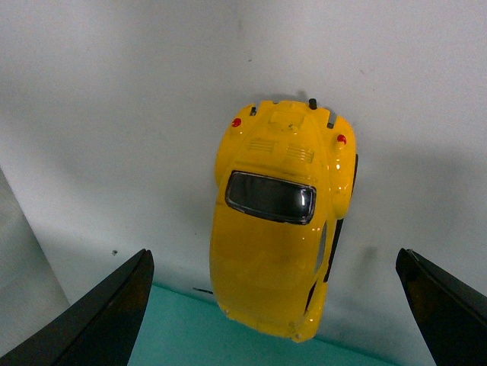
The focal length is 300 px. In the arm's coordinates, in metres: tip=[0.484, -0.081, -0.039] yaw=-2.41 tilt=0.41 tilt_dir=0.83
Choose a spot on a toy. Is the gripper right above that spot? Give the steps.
Toy: at (286, 158)
Spot straight below the gripper: (269, 251)
Error right in the picture ≈ 0.002 m
Error up in the picture ≈ 0.034 m
Picture right, in the arm's axes = (cos(yaw), sin(yaw)) = (cos(-2.41), sin(-2.41)) = (-0.744, -0.668)
Picture up, in the arm's axes = (-sin(yaw), cos(yaw)) = (0.668, -0.744)
Move = error right × picture right + error up × picture up = 0.002 × (-0.744, -0.668) + 0.034 × (0.668, -0.744) = (0.021, -0.027) m
Target = tip + move = (0.484, -0.081) + (0.021, -0.027) = (0.505, -0.108) m
Distance to move = √(0.021² + (-0.027)²) = 0.034 m
Lined up (within 0.02 m)? 0.034 ≥ 0.02, so no
